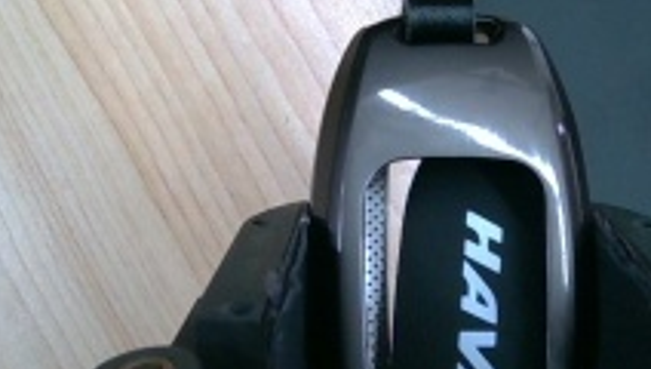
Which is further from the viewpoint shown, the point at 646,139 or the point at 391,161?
the point at 646,139

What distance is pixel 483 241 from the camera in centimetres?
8.0

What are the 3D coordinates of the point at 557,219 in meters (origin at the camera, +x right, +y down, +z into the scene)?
(0.028, 0.004, 0.078)

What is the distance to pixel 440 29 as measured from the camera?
8.3 centimetres

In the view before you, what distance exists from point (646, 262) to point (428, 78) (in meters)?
0.033

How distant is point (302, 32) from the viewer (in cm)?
22.1

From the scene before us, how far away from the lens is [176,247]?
0.213m

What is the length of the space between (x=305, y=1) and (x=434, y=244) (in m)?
0.158

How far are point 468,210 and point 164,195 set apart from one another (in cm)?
15.1

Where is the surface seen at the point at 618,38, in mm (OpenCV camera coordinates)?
(100, -50, 220)

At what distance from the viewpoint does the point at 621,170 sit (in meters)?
0.214

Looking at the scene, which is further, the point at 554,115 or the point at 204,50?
the point at 204,50

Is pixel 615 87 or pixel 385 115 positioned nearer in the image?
pixel 385 115

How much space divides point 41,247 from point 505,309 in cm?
17.2

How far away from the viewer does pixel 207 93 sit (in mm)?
219

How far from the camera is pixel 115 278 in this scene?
0.212m

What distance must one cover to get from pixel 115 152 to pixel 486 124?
16.3cm

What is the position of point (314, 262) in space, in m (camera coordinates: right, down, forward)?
(-0.001, 0.010, 0.087)

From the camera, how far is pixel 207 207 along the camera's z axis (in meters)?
0.215

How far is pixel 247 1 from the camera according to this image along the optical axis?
223mm

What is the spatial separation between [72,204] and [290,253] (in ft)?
0.503
